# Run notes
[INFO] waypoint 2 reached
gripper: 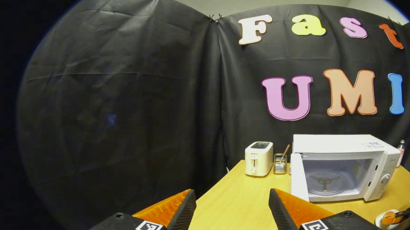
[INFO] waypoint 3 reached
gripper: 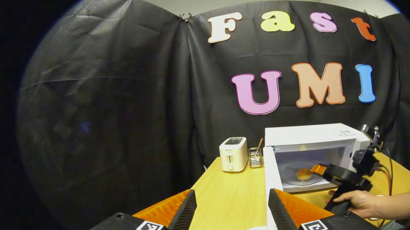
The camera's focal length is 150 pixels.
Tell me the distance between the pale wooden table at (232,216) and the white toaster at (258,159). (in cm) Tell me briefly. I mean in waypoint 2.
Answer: Best guess: 34.9 centimeters.
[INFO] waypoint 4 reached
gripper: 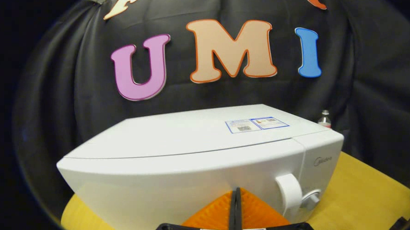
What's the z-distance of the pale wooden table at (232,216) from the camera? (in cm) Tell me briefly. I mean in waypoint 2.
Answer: Close to 38.7 centimeters.
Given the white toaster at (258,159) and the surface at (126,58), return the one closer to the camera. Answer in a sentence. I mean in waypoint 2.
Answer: The closer one is the surface at (126,58).
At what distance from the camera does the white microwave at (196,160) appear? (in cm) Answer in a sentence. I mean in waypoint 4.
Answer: It's roughly 12.7 centimeters from the lens.
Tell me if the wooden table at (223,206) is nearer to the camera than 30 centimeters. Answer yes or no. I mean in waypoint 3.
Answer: No
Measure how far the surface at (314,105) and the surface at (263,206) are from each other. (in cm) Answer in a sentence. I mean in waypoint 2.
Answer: I'd say 67.0 centimeters.
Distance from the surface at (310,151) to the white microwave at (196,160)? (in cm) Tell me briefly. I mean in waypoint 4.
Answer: ~12.0 centimeters
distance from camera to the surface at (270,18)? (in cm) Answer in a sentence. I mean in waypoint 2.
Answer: Its depth is about 76.8 centimeters.
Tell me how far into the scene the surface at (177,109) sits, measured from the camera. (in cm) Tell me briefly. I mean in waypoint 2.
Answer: Roughly 72.8 centimeters from the viewpoint.
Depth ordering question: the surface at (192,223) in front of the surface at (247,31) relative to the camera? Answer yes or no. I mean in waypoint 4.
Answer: Yes
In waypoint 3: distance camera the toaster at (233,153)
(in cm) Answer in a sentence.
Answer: The depth is 69.7 centimeters.
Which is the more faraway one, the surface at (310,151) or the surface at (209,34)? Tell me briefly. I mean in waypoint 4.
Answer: Looks like the surface at (209,34).
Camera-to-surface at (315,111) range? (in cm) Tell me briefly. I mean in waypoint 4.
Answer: About 56.2 centimeters from the camera.
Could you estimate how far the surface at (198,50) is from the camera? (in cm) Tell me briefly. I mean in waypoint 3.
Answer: Somewhere near 98.9 centimeters.
